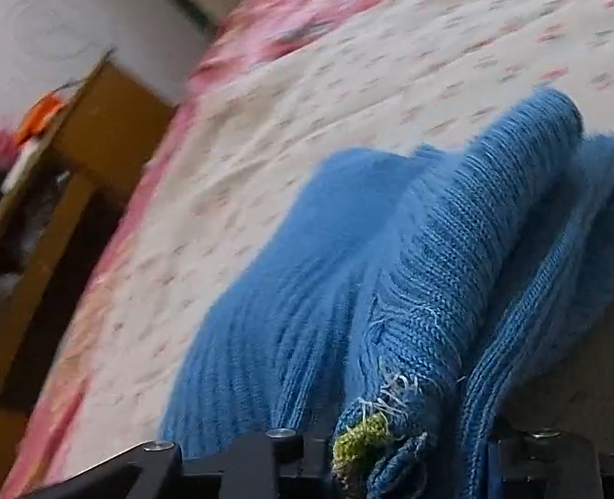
What's the depth to the wooden cabinet located at (30, 242)? I need it in cm.
Answer:
136.2
Looking at this photo, what's the depth of the spot at (227, 48)? I need it in cm.
Answer:
109.9
Tell me the distance between the camera and the garment located at (432, 265). I need it in cm.
Answer:
12.5
Tell me if the spot at (519, 340) is farther away than the spot at (59, 99).
Answer:
No.
Give the depth of the spot at (606, 61) relative to the camera. I need it in cm.
Answer:
25.5
Estimate depth: the spot at (189, 104). I need it in cm.
Answer:
111.8
As seen in the photo, which lies farther from the camera: the spot at (483, 233) or the spot at (90, 375)?
Answer:
spot at (90, 375)
How far is the garment located at (432, 265) away from the wooden cabinet located at (30, 242)? I need it in cm.
Answer:
145.2
